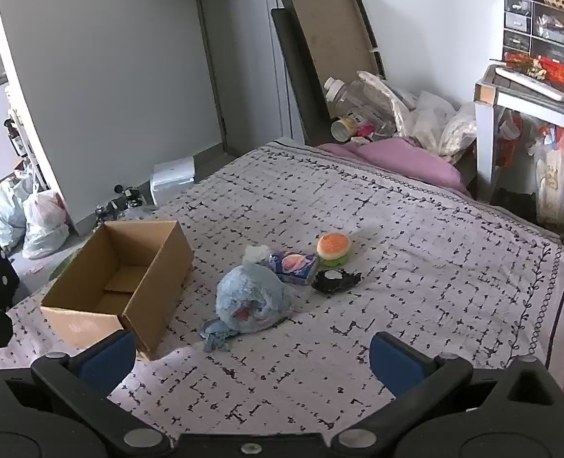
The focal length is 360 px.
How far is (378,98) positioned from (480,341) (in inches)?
26.45

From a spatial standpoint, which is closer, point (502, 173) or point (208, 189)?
point (208, 189)

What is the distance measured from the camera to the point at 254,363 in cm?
41.2

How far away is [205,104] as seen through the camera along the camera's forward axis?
1.751 metres

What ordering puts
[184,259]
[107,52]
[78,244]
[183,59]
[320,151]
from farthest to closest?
[183,59]
[78,244]
[107,52]
[320,151]
[184,259]

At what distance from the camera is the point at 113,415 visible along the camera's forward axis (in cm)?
5.7

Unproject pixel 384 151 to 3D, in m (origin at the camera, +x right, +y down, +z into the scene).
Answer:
(0.240, -0.181, 0.813)

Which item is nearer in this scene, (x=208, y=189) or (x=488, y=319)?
(x=488, y=319)

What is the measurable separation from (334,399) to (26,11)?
60.44 inches

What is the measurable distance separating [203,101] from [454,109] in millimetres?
1226

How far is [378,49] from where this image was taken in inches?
42.46

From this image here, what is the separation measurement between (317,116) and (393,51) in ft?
1.295

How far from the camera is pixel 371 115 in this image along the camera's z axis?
0.939m

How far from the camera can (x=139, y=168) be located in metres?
1.601

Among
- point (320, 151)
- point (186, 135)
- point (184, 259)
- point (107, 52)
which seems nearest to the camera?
point (184, 259)

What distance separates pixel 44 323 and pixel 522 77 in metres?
0.958

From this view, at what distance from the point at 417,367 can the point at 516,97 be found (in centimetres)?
60.8

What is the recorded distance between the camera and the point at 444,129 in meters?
0.807

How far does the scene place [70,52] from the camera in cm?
114.8

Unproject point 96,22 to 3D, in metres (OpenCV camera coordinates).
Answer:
(-0.731, -0.853, 1.169)

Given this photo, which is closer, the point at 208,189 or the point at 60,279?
the point at 60,279

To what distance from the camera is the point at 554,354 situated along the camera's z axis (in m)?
0.359

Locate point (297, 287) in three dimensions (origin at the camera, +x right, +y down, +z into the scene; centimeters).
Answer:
(2.2, 8.3, 51.3)
